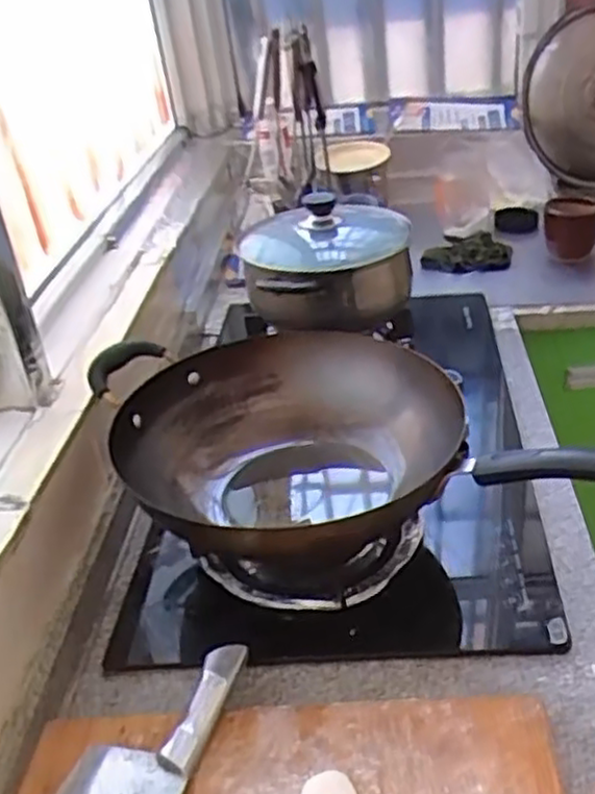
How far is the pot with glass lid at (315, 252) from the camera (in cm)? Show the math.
Edges: (239, 259), (411, 259)
Actual size ≈ 22.8 cm
Apparent size = 411 − 239 = 172 px
Focal length ≈ 770 px
Distance = focal length × actual size / apparent size = 770 × 22.8 / 172 = 102.1 cm
